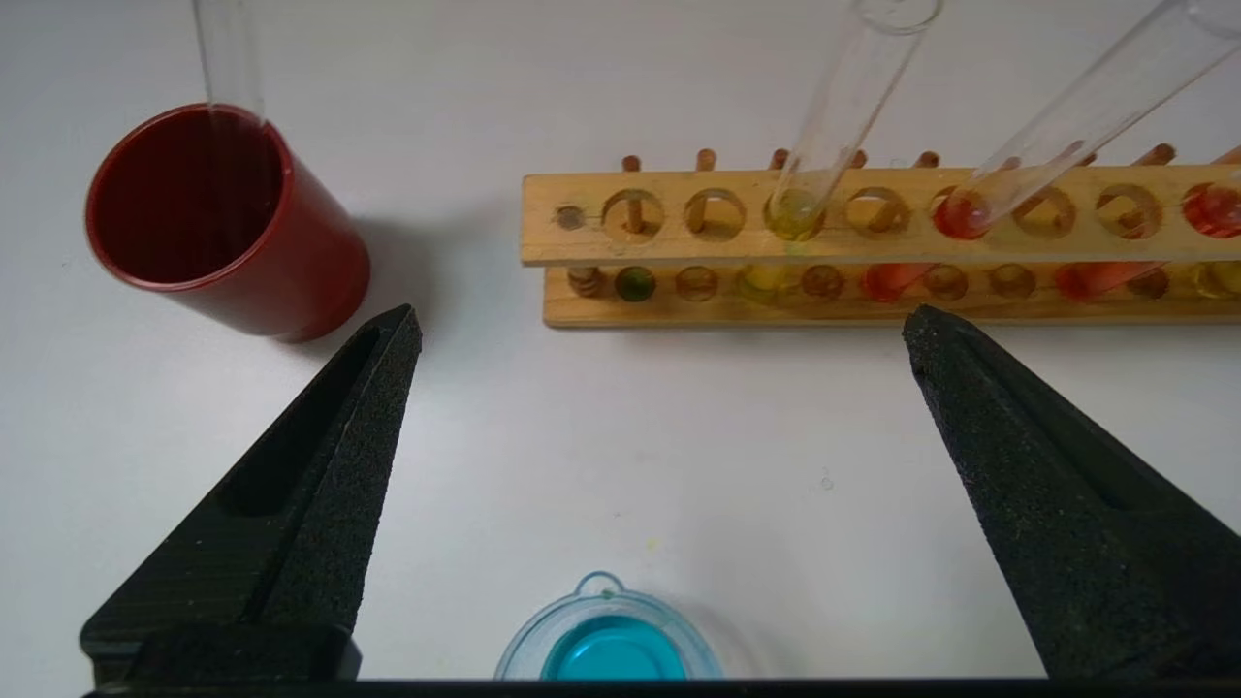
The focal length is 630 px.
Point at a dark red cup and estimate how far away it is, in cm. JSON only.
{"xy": [218, 219], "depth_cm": 29.8}
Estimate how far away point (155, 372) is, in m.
0.320
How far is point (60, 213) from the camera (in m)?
0.350
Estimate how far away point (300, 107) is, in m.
0.363
